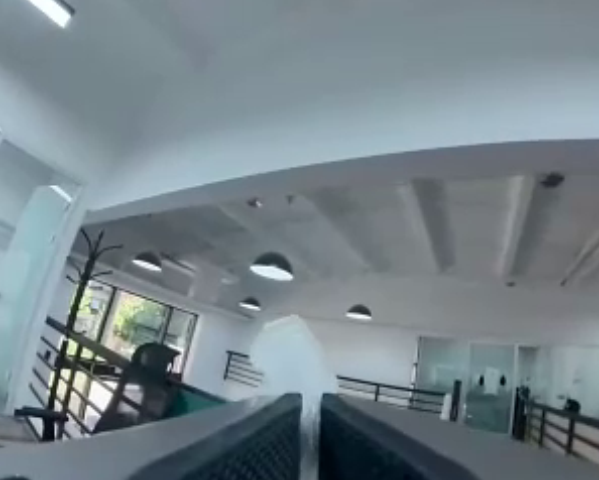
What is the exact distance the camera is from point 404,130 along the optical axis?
4.171 ft

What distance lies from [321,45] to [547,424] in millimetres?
4997

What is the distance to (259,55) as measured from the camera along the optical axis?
2.304 metres

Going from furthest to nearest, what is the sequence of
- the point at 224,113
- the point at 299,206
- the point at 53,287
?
1. the point at 299,206
2. the point at 53,287
3. the point at 224,113

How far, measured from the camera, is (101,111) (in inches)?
114.41

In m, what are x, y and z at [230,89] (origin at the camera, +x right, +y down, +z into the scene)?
(-0.548, -1.195, 2.276)

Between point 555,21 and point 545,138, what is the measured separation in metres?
0.887

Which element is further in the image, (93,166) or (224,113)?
(93,166)

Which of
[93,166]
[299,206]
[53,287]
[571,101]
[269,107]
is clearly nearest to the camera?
[571,101]

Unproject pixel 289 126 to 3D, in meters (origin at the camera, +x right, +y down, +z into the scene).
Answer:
(-0.059, -0.649, 1.684)

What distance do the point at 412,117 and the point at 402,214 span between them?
3456 mm

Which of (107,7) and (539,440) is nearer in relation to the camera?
(107,7)

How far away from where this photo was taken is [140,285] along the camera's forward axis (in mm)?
5910

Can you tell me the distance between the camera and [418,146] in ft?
3.914

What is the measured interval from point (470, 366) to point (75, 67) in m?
7.659

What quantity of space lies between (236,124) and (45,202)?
251.4cm

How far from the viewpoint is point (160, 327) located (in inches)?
261.38

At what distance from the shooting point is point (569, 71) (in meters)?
0.973

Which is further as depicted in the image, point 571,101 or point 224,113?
point 224,113

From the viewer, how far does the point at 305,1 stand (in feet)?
6.759

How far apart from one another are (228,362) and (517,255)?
613.2 cm

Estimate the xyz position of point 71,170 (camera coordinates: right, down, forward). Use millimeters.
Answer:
(-2290, -712, 2653)

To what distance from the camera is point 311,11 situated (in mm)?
2126
